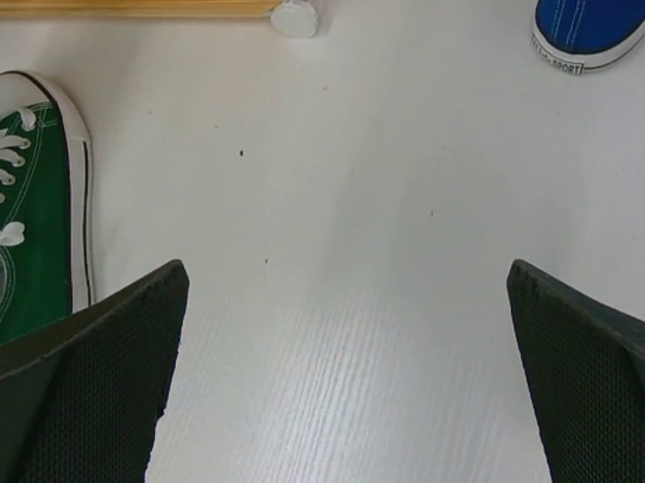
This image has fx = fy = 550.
In a horizontally flipped copy of this photo, which side would the white round corner connector be on compared with the green sneaker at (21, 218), right or left? -> left
In 'from the camera, the white round corner connector is on the ___ of the green sneaker', which option is correct, left or right? -> right
Picture a shutter sliding up over the image from the bottom. Which gets covered first: the green sneaker or the white round corner connector? -> the green sneaker
